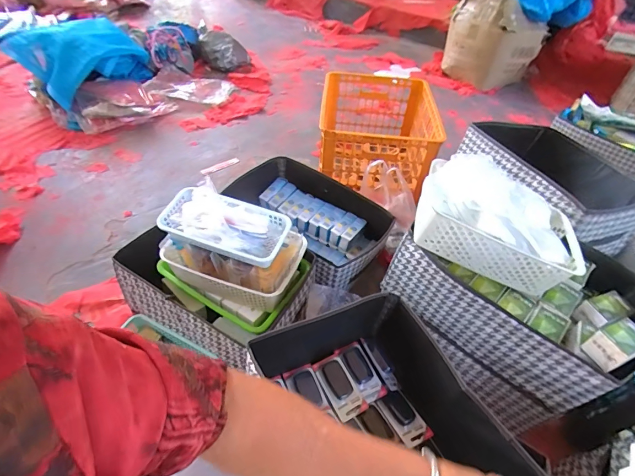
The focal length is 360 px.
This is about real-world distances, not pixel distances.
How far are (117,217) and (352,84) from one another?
1.025 metres

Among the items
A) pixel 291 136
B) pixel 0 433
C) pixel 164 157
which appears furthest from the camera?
pixel 291 136

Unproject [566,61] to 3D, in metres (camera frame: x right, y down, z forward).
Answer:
(1.365, -0.966, 1.973)

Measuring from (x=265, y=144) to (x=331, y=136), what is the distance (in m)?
0.537

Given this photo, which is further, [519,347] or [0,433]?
[519,347]

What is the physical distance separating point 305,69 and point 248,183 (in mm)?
1388

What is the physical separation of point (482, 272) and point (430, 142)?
57.4 centimetres

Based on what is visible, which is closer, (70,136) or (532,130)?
(532,130)

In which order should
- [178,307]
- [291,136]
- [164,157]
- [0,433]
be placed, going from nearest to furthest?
[0,433] → [178,307] → [164,157] → [291,136]

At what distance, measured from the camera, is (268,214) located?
2.527 ft

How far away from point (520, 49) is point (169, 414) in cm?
234.9

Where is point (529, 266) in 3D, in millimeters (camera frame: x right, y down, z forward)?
(370, 50, 627)

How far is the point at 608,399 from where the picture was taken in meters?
0.754

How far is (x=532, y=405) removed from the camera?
68.3 centimetres

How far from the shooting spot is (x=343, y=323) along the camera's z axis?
619 mm

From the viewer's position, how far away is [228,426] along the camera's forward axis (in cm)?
30.1

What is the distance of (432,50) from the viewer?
234.7 cm

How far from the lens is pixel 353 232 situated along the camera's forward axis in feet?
3.416

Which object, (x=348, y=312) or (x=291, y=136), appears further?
(x=291, y=136)

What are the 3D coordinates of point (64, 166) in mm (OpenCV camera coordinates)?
(-939, -265, 1334)

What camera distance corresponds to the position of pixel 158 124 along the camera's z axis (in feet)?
5.140

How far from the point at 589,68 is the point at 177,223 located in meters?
2.317

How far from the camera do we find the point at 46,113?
5.006ft
